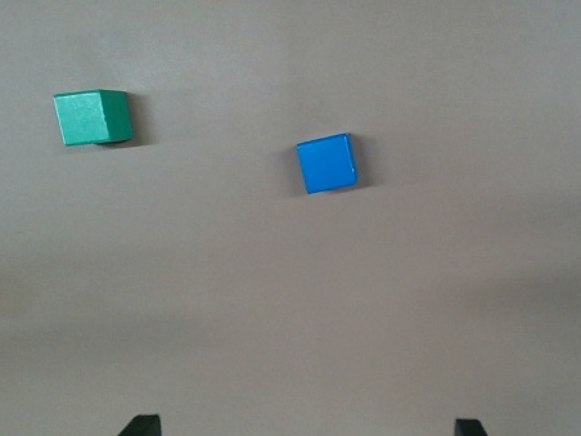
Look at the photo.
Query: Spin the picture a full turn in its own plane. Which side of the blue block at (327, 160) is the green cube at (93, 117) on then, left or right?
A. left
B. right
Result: A
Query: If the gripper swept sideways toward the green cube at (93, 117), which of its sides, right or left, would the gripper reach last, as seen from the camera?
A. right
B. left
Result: B
